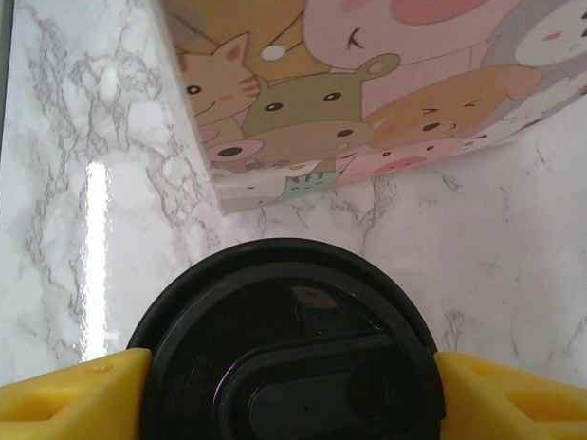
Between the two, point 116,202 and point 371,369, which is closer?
point 371,369

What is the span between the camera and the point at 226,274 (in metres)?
0.11

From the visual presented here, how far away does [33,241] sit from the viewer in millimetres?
206

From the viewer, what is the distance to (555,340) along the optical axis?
0.23 m

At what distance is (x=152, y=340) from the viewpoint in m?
0.10

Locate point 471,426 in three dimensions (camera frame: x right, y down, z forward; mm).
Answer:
(35, 41, 73)

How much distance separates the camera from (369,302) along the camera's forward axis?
101mm

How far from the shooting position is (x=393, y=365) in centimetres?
9.6

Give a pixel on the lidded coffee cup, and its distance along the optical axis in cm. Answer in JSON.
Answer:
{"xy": [290, 326], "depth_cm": 10.0}

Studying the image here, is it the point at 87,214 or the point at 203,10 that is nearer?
the point at 203,10

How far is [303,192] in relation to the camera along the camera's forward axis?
0.21 meters

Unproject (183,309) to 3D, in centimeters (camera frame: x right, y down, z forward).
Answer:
(-3.1, 2.5, 10.4)

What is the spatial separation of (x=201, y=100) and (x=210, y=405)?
0.256ft

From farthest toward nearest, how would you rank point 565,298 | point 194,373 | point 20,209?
1. point 565,298
2. point 20,209
3. point 194,373

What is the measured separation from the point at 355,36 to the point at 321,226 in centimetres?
14.7

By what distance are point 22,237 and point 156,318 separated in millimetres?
156

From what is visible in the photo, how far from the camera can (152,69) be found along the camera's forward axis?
24.0 cm

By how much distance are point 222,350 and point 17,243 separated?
6.91 inches
